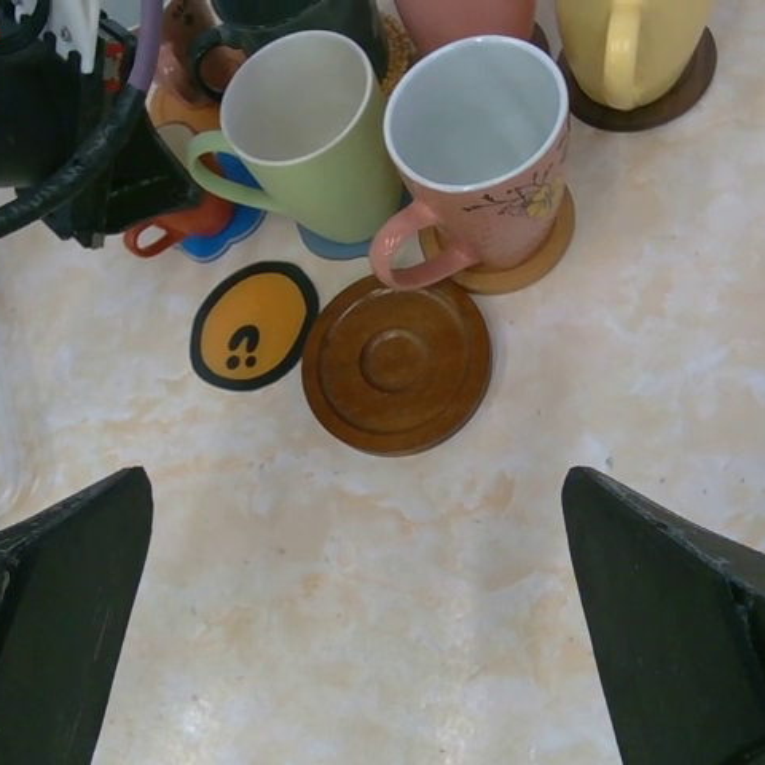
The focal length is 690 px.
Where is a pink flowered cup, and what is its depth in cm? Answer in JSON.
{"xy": [475, 118], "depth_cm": 34.7}
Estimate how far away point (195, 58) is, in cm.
40.7
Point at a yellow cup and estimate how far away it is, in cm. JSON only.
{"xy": [630, 39], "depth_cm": 30.4}
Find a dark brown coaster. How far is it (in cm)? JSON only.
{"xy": [396, 367], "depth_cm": 39.2}
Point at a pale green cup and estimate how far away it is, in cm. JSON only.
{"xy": [302, 110], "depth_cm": 37.6}
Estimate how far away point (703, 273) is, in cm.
36.3
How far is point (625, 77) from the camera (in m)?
0.312
